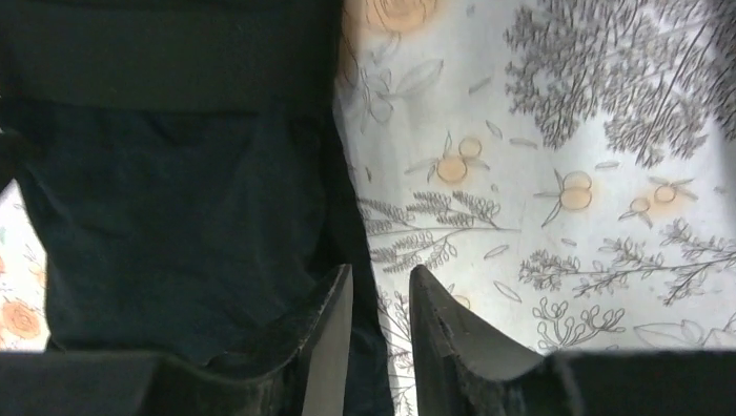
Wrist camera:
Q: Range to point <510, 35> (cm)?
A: 15.8cm
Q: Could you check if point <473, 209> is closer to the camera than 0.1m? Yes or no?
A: no
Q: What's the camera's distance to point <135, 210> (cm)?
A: 19.2cm
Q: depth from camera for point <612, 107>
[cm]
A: 15.6cm
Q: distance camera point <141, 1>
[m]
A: 0.182m
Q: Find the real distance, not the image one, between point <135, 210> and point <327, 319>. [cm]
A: 13.3cm
